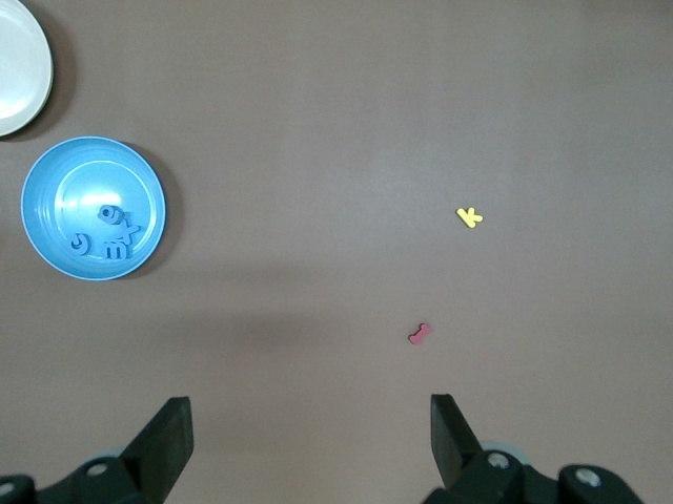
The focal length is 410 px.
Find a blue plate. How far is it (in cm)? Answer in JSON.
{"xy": [92, 198], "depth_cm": 57.5}
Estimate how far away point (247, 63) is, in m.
0.57
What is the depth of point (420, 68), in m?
0.57
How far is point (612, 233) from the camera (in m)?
0.59
